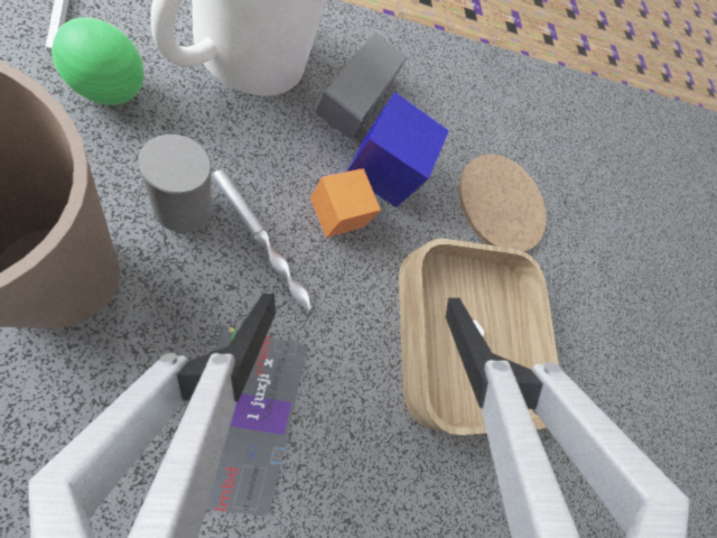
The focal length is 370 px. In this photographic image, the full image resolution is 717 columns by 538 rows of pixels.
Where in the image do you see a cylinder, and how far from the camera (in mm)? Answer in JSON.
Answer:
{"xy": [177, 182], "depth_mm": 164}

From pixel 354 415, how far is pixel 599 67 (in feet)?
7.604

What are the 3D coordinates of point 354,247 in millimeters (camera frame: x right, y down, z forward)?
(-3, -14, 245)

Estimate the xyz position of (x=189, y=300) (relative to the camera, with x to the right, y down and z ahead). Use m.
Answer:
(-0.091, 0.017, 0.200)

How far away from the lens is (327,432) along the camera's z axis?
208 millimetres

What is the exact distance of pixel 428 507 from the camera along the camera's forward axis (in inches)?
8.57

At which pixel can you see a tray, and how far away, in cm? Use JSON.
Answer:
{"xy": [492, 303], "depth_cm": 27.1}

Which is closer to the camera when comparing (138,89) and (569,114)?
(138,89)

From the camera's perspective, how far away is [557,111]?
36.9cm

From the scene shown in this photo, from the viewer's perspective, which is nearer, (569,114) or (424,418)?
(424,418)

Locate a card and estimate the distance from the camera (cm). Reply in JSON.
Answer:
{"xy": [257, 426], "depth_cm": 19.5}

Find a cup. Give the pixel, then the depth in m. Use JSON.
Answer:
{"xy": [37, 203], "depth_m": 0.162}

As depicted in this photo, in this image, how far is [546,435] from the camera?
0.859ft

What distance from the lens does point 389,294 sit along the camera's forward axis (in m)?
0.245

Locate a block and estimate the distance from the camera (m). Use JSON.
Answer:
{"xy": [344, 202], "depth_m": 0.218}

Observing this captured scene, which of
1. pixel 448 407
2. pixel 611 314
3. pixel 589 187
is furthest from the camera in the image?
pixel 589 187

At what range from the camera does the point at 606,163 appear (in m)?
0.377

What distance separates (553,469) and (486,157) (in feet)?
0.783

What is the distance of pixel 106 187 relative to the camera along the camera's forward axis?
199 millimetres

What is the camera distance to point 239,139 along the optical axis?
235mm

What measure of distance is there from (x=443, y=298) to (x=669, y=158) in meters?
0.374

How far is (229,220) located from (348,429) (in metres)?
0.140
